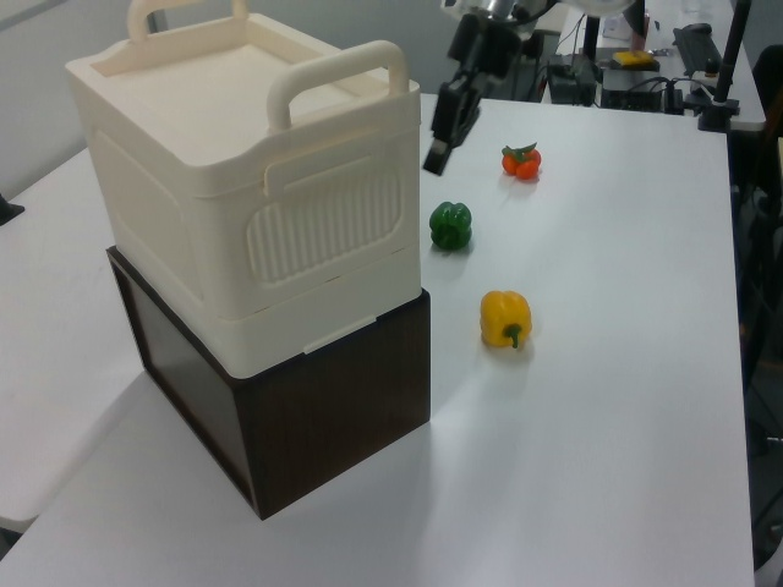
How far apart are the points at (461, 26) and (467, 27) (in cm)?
1.4
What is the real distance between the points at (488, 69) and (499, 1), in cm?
7.1
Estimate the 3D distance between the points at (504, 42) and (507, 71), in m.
0.035
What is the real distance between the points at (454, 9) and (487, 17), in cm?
7.5
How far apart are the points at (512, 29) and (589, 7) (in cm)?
8.7
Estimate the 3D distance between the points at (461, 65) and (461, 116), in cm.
5.7
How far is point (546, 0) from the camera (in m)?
0.845
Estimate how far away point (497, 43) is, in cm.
83.5
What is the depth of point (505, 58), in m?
0.845
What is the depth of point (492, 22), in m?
0.836
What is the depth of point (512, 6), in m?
0.821
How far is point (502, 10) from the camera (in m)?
0.822
